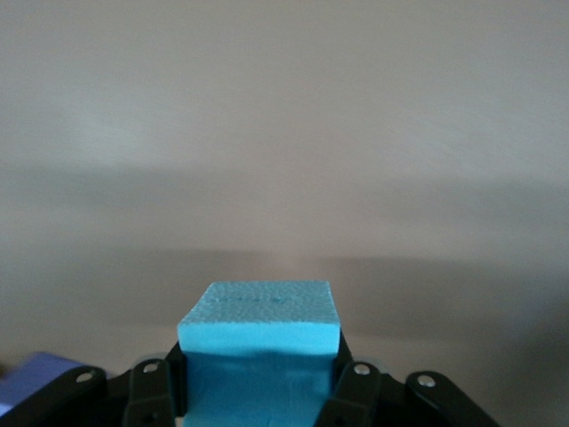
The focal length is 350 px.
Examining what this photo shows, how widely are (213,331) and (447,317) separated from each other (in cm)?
22.0

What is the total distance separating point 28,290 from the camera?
0.288 metres

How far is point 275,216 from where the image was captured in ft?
0.881

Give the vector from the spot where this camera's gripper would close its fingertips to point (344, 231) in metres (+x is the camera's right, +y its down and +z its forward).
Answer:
(0.055, -0.051, 0.103)

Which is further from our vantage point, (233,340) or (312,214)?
(312,214)

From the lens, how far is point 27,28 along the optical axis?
255mm

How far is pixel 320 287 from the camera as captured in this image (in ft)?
0.529

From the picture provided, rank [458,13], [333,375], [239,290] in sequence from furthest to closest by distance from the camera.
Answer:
[458,13] → [239,290] → [333,375]

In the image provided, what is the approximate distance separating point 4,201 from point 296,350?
285mm

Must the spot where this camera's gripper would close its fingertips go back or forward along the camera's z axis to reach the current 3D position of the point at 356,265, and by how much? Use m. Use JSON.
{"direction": "forward", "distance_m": 0.107}

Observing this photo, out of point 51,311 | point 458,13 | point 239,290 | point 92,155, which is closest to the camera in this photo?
point 239,290

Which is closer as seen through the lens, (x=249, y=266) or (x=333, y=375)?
(x=333, y=375)

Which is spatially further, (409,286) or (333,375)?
(409,286)

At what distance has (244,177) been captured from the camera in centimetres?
26.5

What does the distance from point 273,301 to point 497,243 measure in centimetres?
20.7

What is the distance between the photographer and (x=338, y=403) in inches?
3.55

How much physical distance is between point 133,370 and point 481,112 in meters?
0.268

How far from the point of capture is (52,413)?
91 mm

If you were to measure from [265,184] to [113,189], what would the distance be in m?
0.121

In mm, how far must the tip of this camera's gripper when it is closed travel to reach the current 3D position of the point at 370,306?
136

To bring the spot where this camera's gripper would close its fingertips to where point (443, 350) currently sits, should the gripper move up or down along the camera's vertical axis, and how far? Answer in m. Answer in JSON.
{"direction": "down", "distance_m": 0.046}

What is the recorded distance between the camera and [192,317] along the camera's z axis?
13.0cm

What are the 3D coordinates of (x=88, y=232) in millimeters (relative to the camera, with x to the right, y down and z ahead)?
(-161, 12, 278)

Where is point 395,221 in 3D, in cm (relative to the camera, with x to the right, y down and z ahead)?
(8.3, 0.4, 26.5)

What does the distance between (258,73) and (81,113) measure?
140 mm

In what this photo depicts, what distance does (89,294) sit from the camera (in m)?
0.286

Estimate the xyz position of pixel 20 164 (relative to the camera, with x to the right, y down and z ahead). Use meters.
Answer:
(-0.212, -0.042, 0.272)
